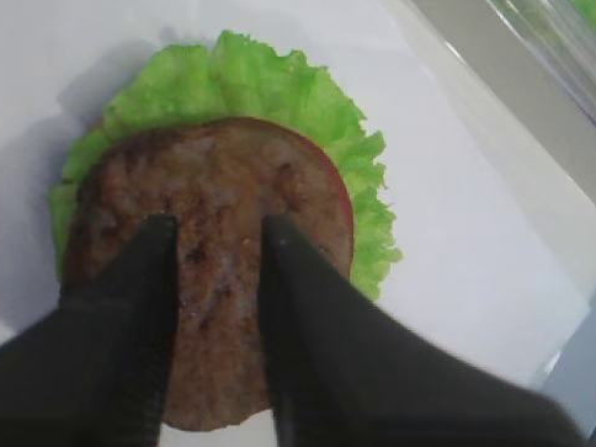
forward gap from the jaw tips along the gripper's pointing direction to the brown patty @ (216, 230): 3.7 centimetres
